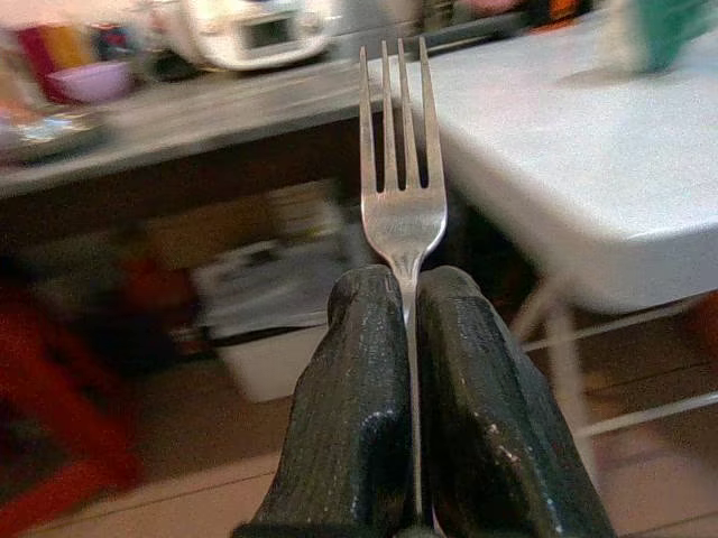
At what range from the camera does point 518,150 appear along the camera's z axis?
0.336 m

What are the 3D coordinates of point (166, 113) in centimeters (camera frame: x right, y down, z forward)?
(-30.7, -23.8, 72.2)

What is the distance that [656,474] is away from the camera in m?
0.833

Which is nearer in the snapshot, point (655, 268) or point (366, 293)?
point (366, 293)

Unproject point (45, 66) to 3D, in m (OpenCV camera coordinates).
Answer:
(-0.686, -0.430, 0.995)

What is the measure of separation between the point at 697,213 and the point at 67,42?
1.184 meters

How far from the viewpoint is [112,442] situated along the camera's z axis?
94.5 cm

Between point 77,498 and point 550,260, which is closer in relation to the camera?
point 550,260

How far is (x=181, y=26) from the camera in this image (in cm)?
101.6

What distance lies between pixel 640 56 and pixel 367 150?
41.2 centimetres

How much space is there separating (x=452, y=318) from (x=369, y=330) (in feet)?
0.044

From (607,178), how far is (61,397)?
981 mm

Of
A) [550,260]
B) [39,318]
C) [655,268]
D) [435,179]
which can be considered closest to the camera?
[435,179]

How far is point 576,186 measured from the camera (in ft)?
0.881

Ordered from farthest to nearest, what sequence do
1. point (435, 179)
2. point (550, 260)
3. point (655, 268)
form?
point (550, 260) → point (655, 268) → point (435, 179)

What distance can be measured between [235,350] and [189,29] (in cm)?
73.1

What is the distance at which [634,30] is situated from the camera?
408mm

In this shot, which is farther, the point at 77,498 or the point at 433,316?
the point at 77,498

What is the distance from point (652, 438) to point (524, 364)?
1.025m

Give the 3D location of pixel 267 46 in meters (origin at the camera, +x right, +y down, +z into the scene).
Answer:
(-0.174, -0.411, 0.860)

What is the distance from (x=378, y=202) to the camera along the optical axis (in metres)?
0.118

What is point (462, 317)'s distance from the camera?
7.2 cm

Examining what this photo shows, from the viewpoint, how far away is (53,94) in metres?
1.022
